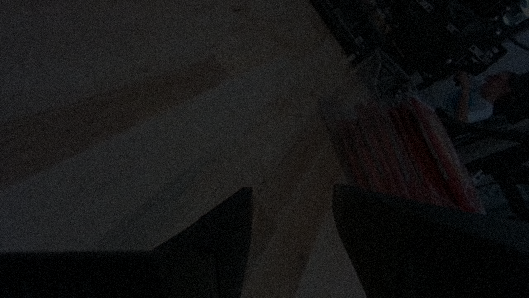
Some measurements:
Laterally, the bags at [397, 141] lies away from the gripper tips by 161 mm to the right.
